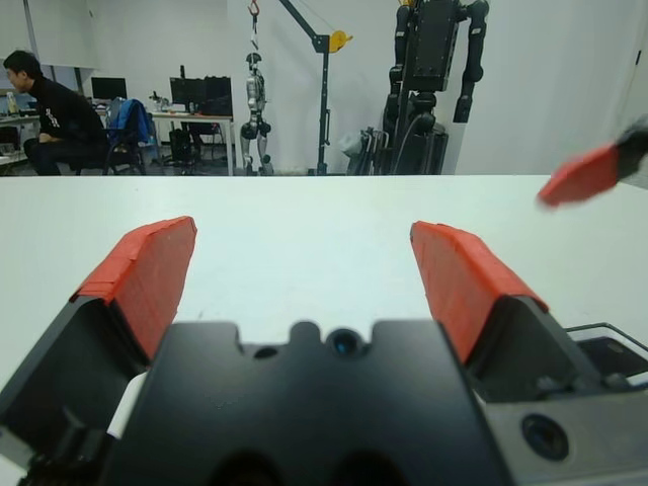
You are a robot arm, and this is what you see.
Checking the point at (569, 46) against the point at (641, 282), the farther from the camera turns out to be the point at (569, 46).
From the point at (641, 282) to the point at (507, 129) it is 2.71 m.
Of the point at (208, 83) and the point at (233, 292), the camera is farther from the point at (208, 83).
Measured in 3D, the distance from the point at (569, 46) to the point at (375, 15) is 1.46 m.
